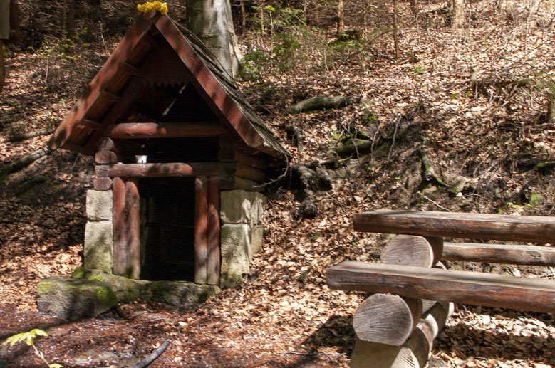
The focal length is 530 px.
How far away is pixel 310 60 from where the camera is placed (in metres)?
10.3

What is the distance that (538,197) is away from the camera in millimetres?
6214

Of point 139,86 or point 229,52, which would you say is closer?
point 139,86

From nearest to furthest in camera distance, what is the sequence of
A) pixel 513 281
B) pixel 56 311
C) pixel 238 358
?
pixel 513 281, pixel 238 358, pixel 56 311

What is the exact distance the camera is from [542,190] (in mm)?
6287

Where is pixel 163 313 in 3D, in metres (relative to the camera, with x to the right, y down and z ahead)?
(-1.30, 1.47, 5.95)

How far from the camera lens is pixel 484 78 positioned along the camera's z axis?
8458 millimetres

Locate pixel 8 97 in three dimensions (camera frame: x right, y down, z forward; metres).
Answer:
(-6.12, -1.98, 11.88)

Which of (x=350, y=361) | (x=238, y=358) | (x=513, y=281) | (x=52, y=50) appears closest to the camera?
(x=513, y=281)

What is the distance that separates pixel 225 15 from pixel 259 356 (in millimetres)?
5757

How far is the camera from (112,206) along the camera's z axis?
657 cm

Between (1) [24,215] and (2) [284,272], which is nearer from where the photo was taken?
(2) [284,272]

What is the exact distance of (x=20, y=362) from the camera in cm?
453

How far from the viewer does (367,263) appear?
384 cm

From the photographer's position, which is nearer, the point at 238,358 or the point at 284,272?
the point at 238,358

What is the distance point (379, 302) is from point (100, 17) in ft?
47.0

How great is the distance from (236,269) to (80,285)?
5.96 feet

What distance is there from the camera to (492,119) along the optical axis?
761cm

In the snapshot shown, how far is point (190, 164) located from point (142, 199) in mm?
1344

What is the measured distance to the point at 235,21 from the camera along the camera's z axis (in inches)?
654

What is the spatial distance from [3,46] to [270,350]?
5859 mm

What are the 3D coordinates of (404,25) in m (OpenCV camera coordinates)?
(3.14, -3.96, 13.68)

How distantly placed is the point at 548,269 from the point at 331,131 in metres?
3.77
